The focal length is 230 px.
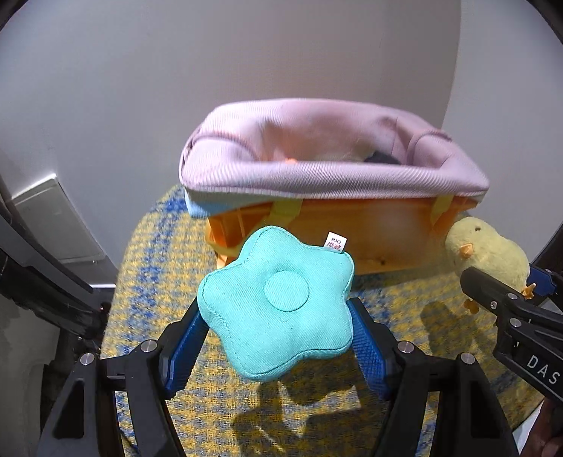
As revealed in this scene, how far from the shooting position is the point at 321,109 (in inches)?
10.97

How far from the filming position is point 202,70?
0.30 metres

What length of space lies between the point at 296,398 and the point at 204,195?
0.614 ft

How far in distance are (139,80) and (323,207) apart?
381 millimetres

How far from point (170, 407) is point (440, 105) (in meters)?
0.66

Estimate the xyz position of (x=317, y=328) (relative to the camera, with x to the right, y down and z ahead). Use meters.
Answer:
(0.016, 0.043, 0.094)

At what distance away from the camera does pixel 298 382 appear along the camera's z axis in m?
0.18

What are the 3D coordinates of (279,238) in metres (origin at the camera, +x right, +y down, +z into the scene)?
(-0.001, 0.005, 0.118)

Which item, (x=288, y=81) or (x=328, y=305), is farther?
(x=288, y=81)

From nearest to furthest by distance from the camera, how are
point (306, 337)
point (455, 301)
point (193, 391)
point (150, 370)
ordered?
point (150, 370)
point (306, 337)
point (193, 391)
point (455, 301)

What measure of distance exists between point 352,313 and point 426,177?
12.7cm

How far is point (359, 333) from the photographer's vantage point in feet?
0.29

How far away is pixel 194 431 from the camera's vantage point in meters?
0.14

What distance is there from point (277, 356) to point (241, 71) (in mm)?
390

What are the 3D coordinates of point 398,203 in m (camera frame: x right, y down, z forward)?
(0.100, -0.022, 0.181)

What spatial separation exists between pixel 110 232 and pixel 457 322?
0.76m

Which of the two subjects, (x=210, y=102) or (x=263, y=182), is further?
(x=210, y=102)

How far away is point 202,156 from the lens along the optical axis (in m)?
0.17

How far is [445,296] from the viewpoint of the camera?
0.23m

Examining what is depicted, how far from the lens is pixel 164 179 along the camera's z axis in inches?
17.13

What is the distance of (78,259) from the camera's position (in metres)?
0.55

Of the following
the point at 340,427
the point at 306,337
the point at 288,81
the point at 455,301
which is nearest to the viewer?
the point at 306,337

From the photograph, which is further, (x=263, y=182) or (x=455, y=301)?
(x=455, y=301)
